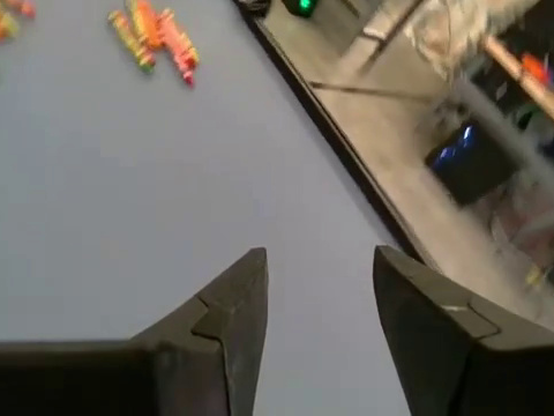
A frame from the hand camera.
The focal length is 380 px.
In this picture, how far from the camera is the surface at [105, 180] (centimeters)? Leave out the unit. 29.2
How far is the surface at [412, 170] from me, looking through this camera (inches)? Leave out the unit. 104.4
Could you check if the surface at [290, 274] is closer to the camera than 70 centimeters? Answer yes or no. Yes.
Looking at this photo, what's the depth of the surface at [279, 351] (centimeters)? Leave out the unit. 28.1
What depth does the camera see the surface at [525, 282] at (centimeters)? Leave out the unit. 251.9
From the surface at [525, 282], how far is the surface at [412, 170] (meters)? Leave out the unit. 1.075
